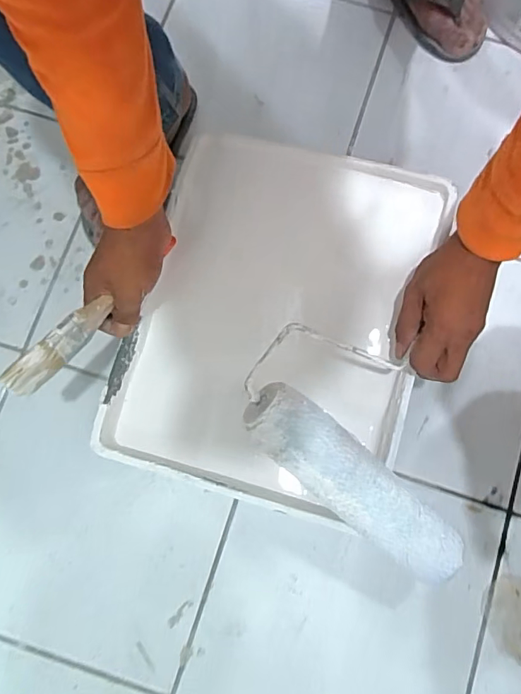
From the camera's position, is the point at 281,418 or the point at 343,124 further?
the point at 343,124

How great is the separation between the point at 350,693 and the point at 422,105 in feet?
2.342

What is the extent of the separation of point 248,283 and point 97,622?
0.408 m

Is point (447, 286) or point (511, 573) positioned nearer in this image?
point (447, 286)

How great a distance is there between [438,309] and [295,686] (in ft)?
1.391

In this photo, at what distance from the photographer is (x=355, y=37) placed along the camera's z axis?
67.8cm

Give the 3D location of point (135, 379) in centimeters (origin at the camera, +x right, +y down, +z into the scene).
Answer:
(-13.1, 3.5, 52.3)

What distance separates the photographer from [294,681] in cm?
52.1

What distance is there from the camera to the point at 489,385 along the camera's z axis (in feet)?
1.902

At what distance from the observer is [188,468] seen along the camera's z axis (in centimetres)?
48.0

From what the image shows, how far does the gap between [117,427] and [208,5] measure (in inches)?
23.43

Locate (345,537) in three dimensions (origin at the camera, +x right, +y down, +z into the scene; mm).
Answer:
(95, 212, 543)

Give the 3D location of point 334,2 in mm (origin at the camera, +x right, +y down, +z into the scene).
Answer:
(104, -482, 691)

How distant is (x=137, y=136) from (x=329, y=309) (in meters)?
0.244

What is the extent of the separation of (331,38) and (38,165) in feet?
1.416

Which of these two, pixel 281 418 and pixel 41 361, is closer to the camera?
pixel 281 418

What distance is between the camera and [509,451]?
1.853ft

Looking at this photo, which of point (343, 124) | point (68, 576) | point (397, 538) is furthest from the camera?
point (343, 124)

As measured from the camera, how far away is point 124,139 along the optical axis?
0.372 metres

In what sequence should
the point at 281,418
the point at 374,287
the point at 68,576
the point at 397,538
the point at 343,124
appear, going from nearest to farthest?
the point at 281,418 → the point at 397,538 → the point at 374,287 → the point at 68,576 → the point at 343,124

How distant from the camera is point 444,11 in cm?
63.6

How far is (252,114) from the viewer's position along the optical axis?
0.659 metres

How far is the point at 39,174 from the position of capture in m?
0.649
